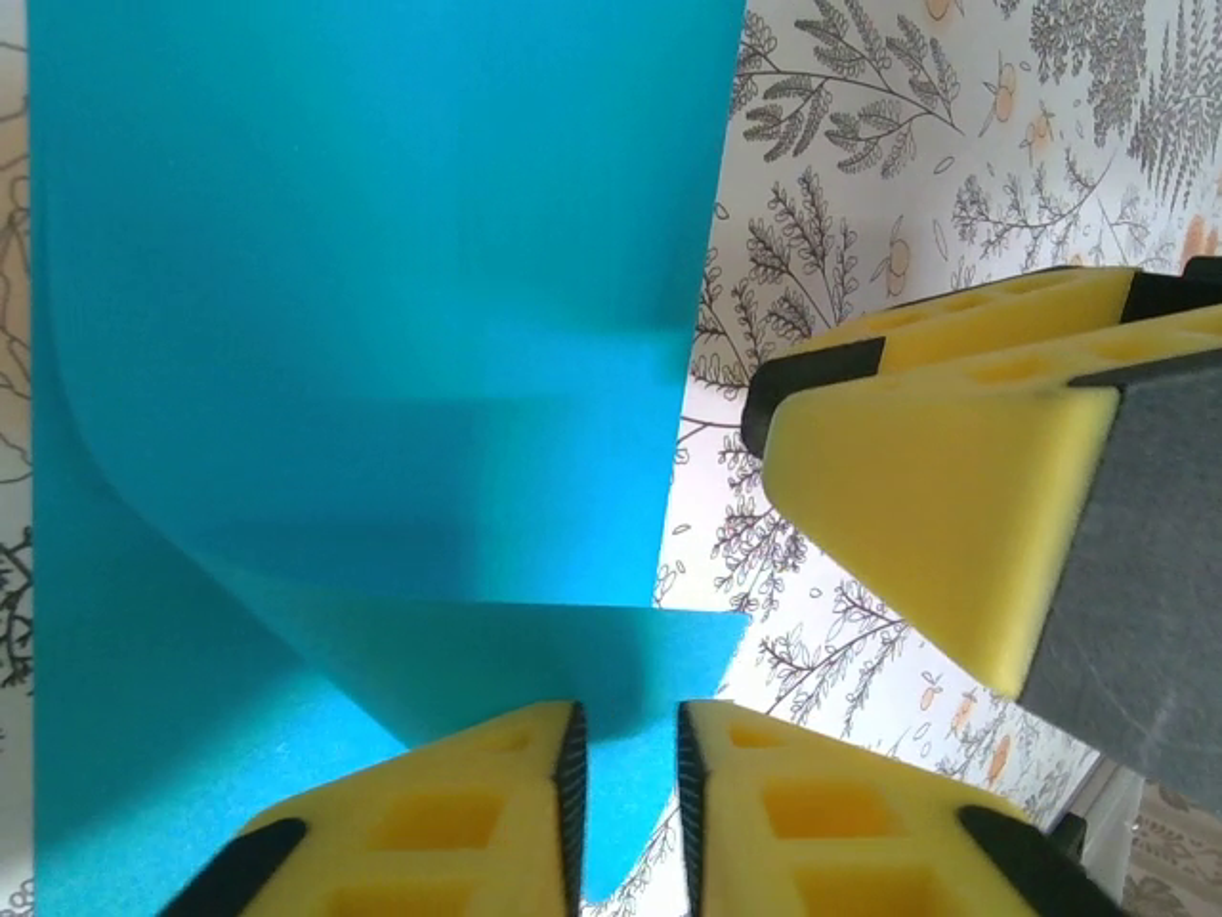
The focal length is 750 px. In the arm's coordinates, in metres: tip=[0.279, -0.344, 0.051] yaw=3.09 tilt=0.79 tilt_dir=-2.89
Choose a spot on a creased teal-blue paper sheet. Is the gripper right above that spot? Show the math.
Creased teal-blue paper sheet: at (367, 277)
Going straight down, the gripper lands at: (600, 713)
Gap right in the image ~ -0.014 m
Gap up in the image ~ 0.056 m
Image right, in the arm's axes = (cos(yaw), sin(yaw)) = (cos(3.09), sin(3.09)) = (-0.999, 0.052)
Image up, in the arm's axes = (-sin(yaw), cos(yaw)) = (-0.052, -0.999)
Move = gap right * image right + gap up * image up = -0.014 * (-0.999, 0.052) + 0.056 * (-0.052, -0.999) = (0.011, -0.057) m
New position = tip + move = (0.279, -0.344) + (0.011, -0.057) = (0.290, -0.401) m
Distance to move = sqrt(0.011**2 + (-0.057)**2) = 0.058 m
Lined up (within 0.02 m)? 0.058 >= 0.02, so no
